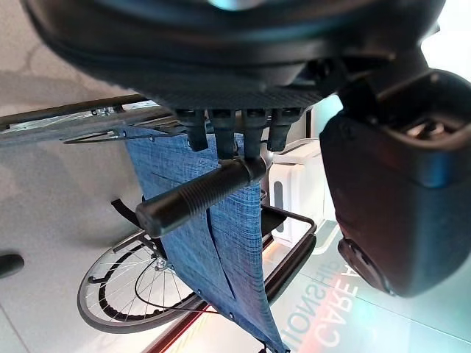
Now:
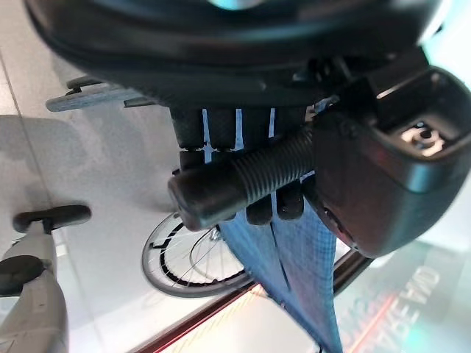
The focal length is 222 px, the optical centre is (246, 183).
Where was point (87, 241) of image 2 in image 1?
[23, 293]
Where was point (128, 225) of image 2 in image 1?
[68, 266]
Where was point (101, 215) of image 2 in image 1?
[34, 262]
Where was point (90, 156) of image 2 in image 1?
[14, 200]
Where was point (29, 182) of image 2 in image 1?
out of view
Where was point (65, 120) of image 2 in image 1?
out of view
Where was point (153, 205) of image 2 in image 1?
[95, 240]
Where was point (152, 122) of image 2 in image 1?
[83, 155]
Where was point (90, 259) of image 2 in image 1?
[30, 311]
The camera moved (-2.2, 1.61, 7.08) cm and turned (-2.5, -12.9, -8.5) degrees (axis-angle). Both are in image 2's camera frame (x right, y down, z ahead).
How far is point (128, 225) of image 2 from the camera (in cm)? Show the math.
Same point in image 1: (68, 266)
Lens distortion: small
Without the rotation = (68, 266) rotated by (2.5, 12.9, 8.5) degrees = (132, 225)
Disparity in x = 132 - 128 = 4 px, too small to triangulate
Depth by eye ~ 79.0 cm
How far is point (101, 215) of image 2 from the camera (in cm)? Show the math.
Same point in image 1: (34, 262)
Lens distortion: small
Without the rotation = (34, 262) rotated by (2.5, 12.9, 8.5) degrees = (109, 216)
Disparity in x = 109 - 101 = 8 px, too small to triangulate
Depth by eye ~ 72.4 cm
